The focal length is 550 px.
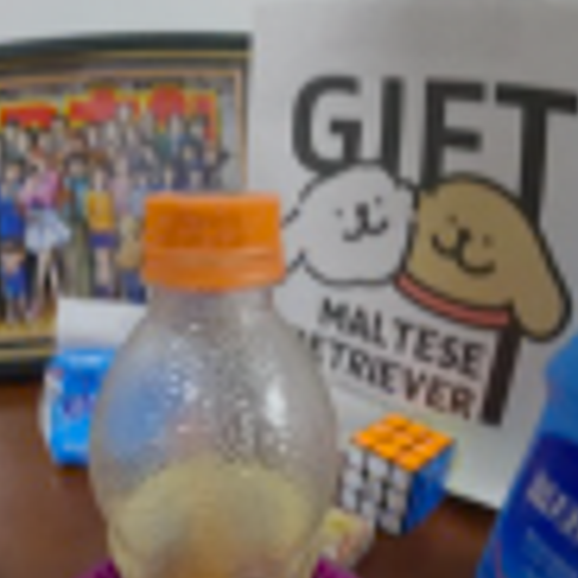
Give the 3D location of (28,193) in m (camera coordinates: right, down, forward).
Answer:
(-0.259, -0.101, 0.512)

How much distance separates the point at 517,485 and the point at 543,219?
6.12 inches

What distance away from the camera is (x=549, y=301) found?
315 millimetres

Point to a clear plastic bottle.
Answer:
(212, 485)

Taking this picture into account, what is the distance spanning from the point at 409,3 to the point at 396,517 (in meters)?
0.342

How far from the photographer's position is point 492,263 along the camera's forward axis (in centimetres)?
33.8

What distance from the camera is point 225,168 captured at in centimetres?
57.5

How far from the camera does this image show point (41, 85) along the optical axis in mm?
508

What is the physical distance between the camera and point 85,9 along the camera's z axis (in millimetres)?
539

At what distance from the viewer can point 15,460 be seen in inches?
15.37

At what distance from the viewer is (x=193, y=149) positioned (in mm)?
563

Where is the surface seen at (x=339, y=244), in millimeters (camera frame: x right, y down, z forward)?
(39, -34, 416)

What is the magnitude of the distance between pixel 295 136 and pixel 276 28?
94 mm

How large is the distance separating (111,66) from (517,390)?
18.88 inches

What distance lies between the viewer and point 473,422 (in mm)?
361

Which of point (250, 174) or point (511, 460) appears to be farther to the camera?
point (250, 174)

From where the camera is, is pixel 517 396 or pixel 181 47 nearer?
pixel 517 396

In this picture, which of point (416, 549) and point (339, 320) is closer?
point (416, 549)
